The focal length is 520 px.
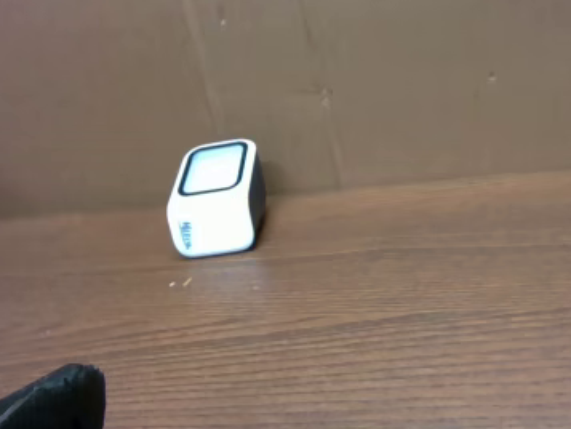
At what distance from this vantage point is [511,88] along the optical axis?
1.752 feet

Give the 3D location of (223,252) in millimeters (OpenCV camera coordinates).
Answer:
(-63, 39, 563)

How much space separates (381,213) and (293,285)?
0.486 feet

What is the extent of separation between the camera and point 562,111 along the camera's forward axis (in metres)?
0.527

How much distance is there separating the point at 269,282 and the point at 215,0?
0.328 meters

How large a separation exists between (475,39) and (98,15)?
0.449 metres

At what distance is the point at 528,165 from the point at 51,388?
58.0 centimetres

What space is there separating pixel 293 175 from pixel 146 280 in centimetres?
22.6

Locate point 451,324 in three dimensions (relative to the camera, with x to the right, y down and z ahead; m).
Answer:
(0.125, 0.082, 0.378)

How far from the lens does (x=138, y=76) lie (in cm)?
67.8

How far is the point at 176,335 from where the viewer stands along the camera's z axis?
1.499 feet

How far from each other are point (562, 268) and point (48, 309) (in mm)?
489

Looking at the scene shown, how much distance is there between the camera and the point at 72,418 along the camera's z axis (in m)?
0.092

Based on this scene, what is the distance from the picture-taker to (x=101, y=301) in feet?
1.778

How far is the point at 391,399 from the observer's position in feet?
1.087

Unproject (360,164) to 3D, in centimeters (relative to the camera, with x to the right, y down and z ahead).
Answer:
(9.4, -6.2, 63.5)

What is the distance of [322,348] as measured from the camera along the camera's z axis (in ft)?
1.288

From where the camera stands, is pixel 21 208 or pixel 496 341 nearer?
pixel 496 341

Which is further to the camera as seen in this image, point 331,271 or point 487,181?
point 487,181

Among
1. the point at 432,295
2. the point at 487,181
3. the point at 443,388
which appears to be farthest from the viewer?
the point at 487,181

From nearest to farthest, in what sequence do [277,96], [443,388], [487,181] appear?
1. [443,388]
2. [487,181]
3. [277,96]

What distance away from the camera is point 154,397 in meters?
0.393

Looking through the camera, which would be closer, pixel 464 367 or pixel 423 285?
pixel 464 367
